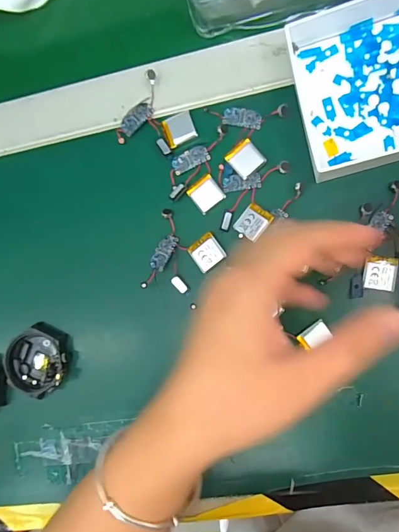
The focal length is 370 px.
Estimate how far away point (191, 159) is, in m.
0.27
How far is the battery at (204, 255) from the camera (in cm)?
27.2
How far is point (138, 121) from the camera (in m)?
0.28
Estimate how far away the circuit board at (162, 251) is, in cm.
27.8
